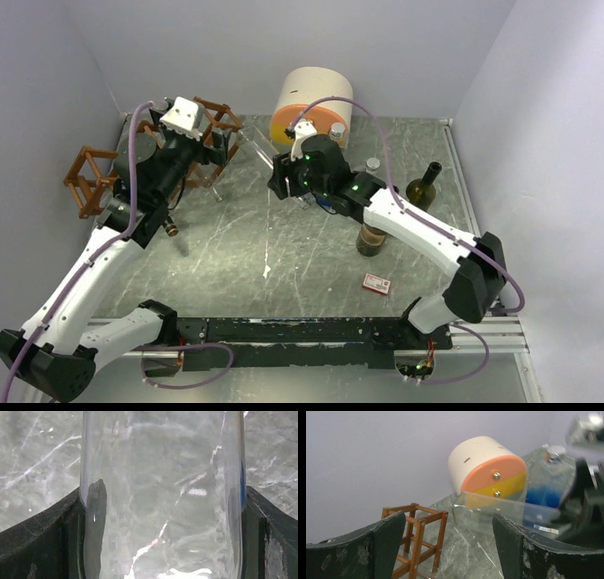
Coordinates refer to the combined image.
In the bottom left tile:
depth of the point at (x=166, y=557)
A. 12.0 centimetres
B. 23.7 centimetres
C. 46.8 centimetres
D. 92.4 centimetres
Answer: A. 12.0 centimetres
I want to know how far the point at (x=177, y=442) is from the camera.
A. 11.4 centimetres
B. 20.0 centimetres
Answer: A. 11.4 centimetres
Does the wine bottle seen at (x=163, y=419) lie beyond 5.7 centimetres of the camera?
A. No
B. Yes
Answer: B. Yes
If you measured straight from the wine bottle seen at (x=163, y=419) to the point at (x=134, y=553) with a ruler, what would you get?
A. 4.5 centimetres
B. 2.7 centimetres
Answer: A. 4.5 centimetres
How long would a straight line from the point at (x=177, y=442) to the point at (x=86, y=538) be?
A. 4.4 centimetres
B. 9.5 centimetres
Answer: A. 4.4 centimetres
What distance is the point at (x=86, y=538) from the camera at?
A. 6.4 centimetres
B. 22.9 centimetres
C. 12.1 centimetres
Answer: C. 12.1 centimetres
Between the point at (x=177, y=446) and the point at (x=166, y=557), what's the distance?
A. 1.8 centimetres
B. 3.7 centimetres
C. 0.8 centimetres
D. 0.4 centimetres
Answer: B. 3.7 centimetres
